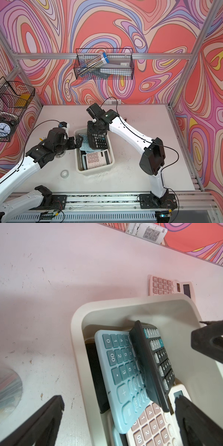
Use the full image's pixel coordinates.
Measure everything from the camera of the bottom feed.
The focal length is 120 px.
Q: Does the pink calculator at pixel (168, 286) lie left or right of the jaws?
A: Should be right.
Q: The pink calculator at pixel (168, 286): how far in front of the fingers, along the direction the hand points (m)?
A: About 0.36 m, forward only.
